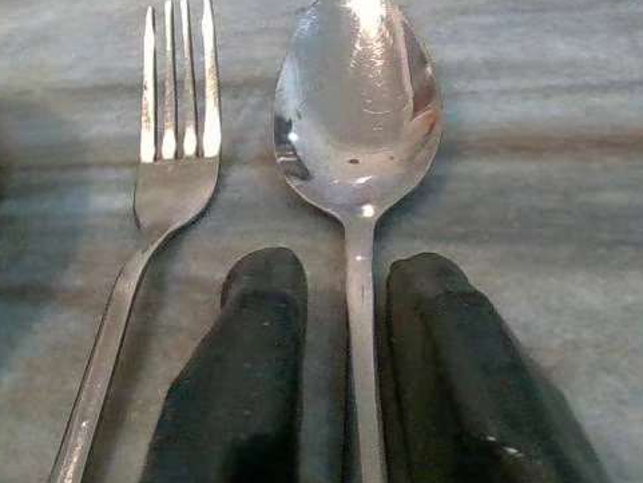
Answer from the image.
Is the steel fork at (159,198) more distant from the camera than 0.17 m?
A: Yes B: No
B: No
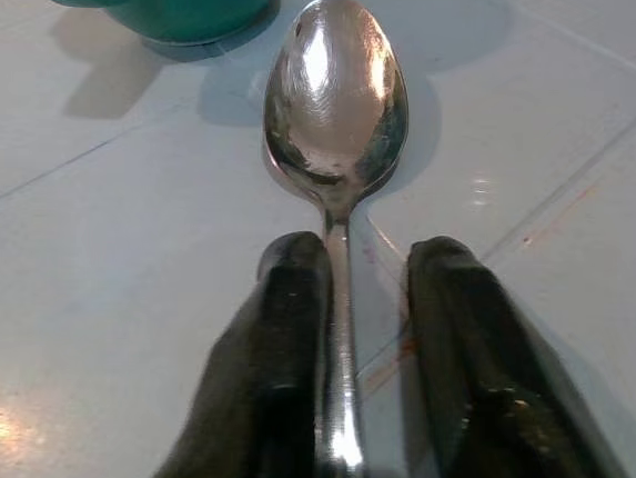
Is the spot at (332,370) more distant from the camera than 0.065 m?
A: Yes B: No
A: Yes
